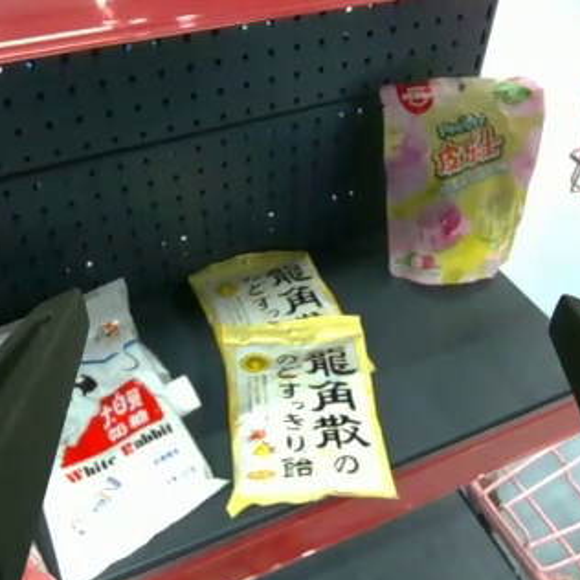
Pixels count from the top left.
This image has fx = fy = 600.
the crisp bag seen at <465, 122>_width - 0.154 metres.
